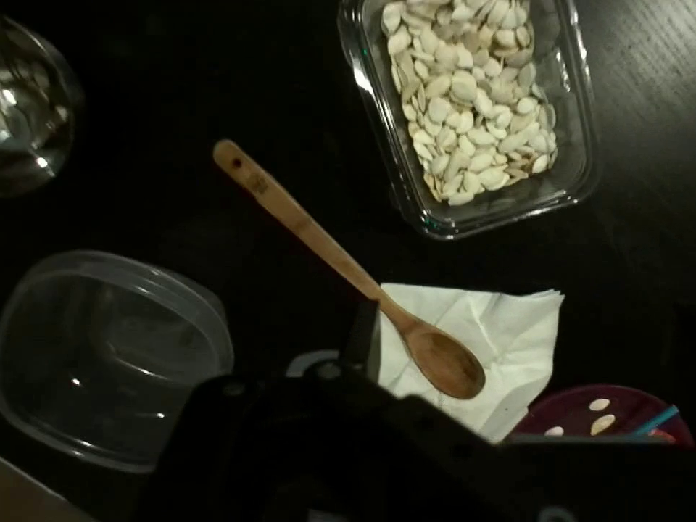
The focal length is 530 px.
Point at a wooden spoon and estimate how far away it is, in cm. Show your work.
Location: (446, 361)
Edges: (223, 140), (477, 394)
Apparent size = √((477 − 223)² + (394 − 140)²) = 359 px
Real size ≈ 30.2 cm
Distance = focal length × real size ÷ apparent size = 530 × 30.2 ÷ 359 = 44.6 cm
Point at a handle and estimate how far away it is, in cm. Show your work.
Location: (230, 158)
Edges: (216, 144), (402, 319)
Apparent size = √((402 − 216)² + (319 − 144)²) = 255 px
Real size ≈ 20.6 cm
Distance = focal length × real size ÷ apparent size = 530 × 20.6 ÷ 255 = 42.8 cm
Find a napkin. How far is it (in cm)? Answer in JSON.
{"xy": [504, 325], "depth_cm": 45.1}
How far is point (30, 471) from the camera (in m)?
0.516
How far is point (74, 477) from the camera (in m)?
0.520
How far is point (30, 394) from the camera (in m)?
0.409
